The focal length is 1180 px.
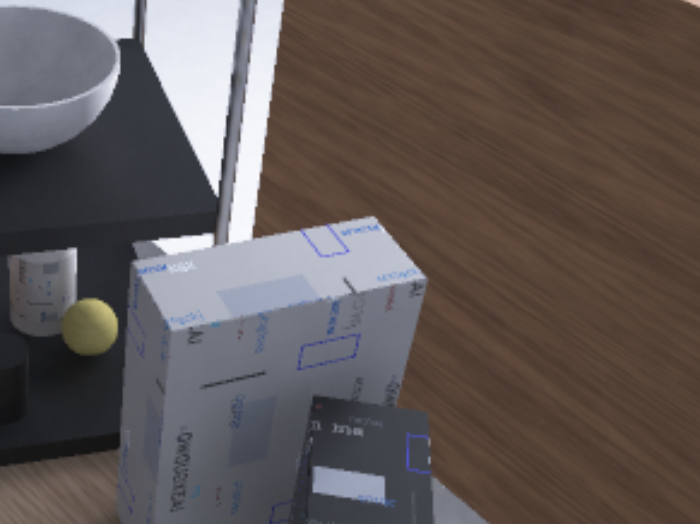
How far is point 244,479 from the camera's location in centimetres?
73.1

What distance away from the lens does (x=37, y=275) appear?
33.43 inches

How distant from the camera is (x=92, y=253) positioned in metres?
0.976

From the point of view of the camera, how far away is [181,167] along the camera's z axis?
30.09 inches
